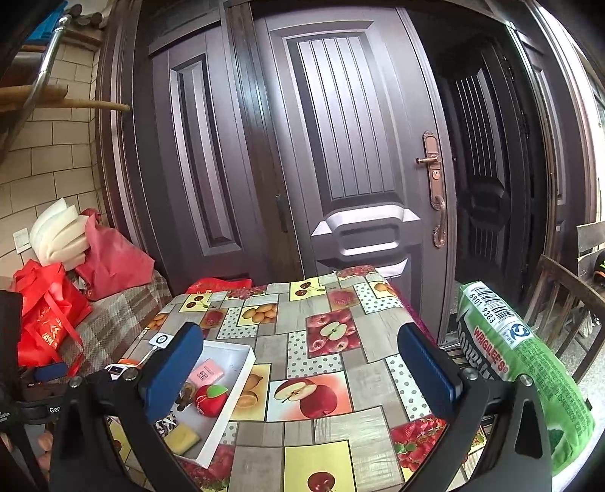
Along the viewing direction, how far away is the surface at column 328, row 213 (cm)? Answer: 101.0 centimetres
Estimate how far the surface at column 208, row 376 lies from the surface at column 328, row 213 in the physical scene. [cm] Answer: 80.5 centimetres
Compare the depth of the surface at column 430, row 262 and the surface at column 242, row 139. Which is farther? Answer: The surface at column 430, row 262
